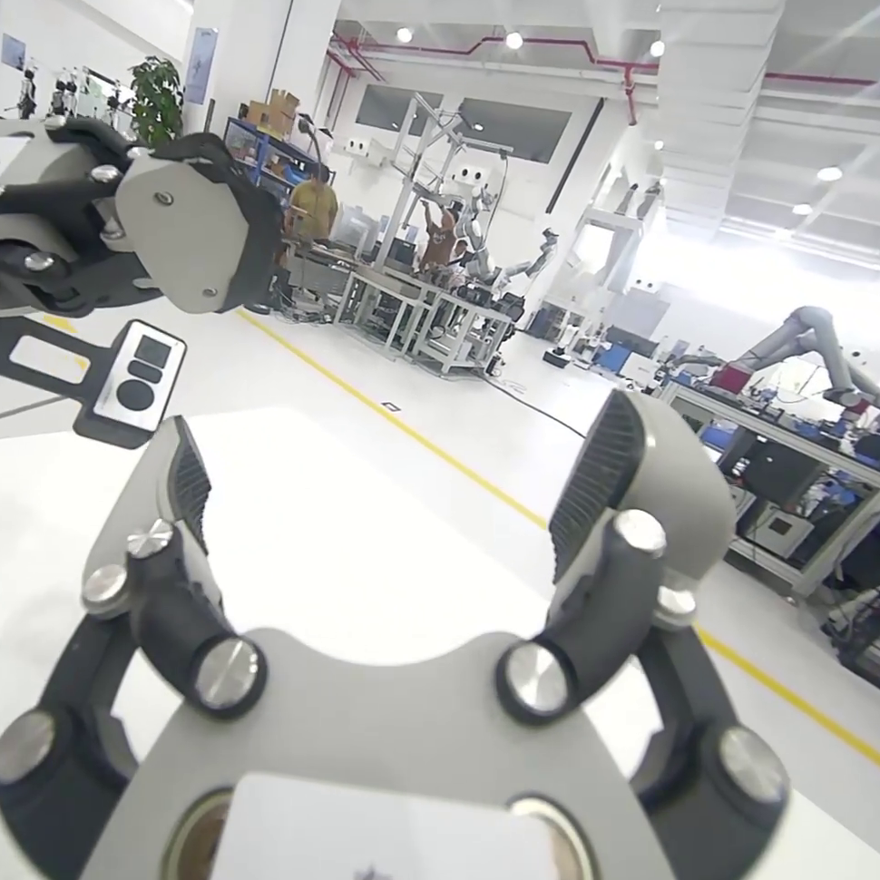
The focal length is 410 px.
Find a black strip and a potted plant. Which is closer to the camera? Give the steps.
Black strip: at (598, 109), depth ≈ 591.8 cm
Potted plant: at (158, 92), depth ≈ 452.7 cm
Comparison: 452.7 < 591.8
Closer: potted plant
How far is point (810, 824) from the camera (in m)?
0.40
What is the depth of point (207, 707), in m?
0.05
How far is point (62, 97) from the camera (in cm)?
529.7
